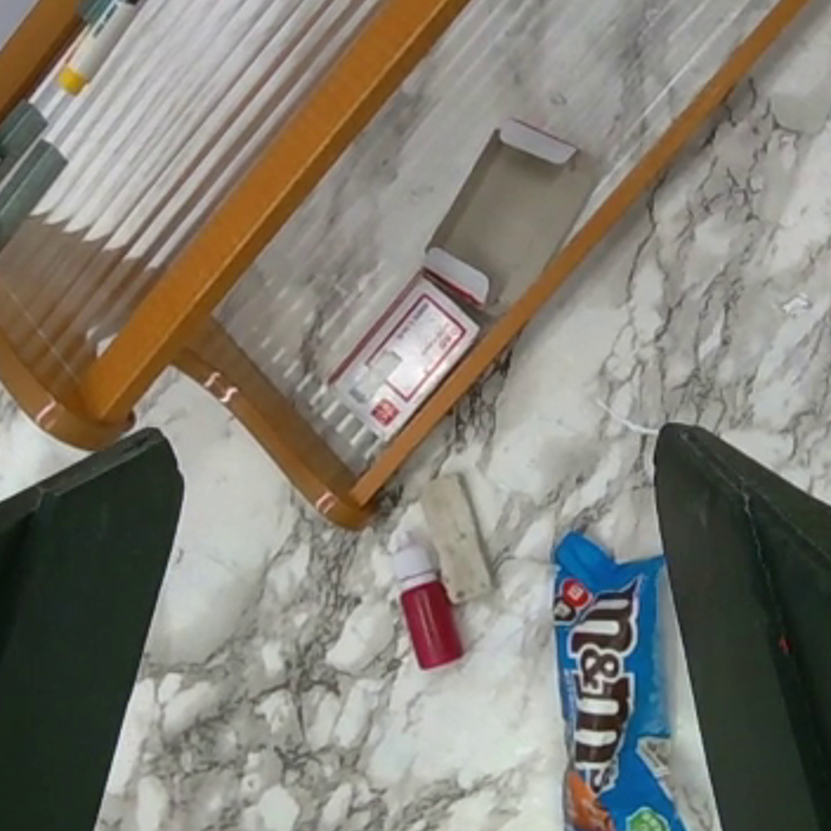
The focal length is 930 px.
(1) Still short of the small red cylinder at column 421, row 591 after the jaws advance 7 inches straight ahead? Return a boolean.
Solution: false
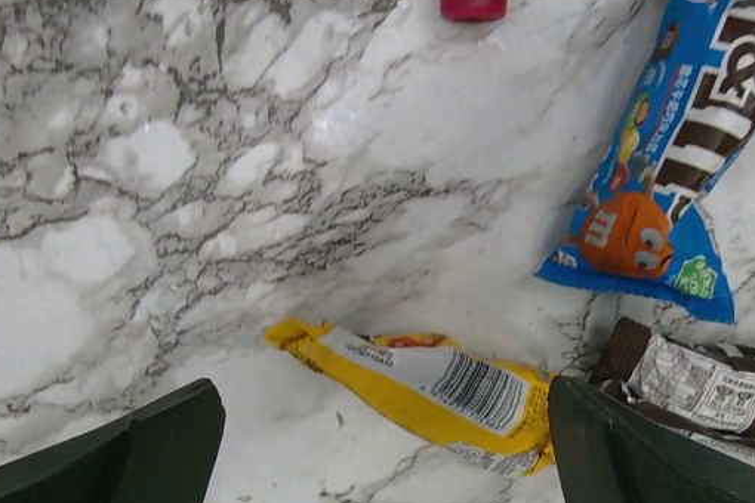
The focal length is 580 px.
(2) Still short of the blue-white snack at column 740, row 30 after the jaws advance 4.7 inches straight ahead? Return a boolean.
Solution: false
